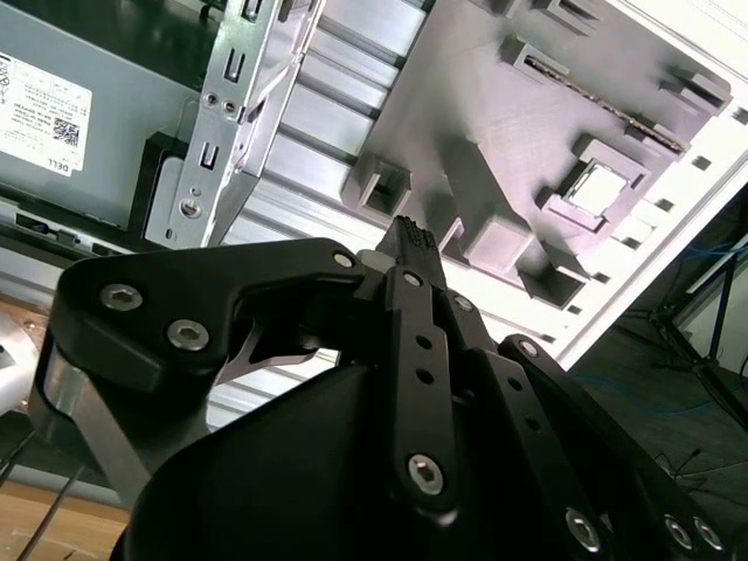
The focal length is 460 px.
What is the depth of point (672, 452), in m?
1.892
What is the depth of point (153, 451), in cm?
6.8
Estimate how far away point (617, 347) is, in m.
1.565
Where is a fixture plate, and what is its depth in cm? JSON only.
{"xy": [491, 69], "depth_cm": 32.2}
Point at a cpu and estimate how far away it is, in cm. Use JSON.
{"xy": [600, 187], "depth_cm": 35.3}
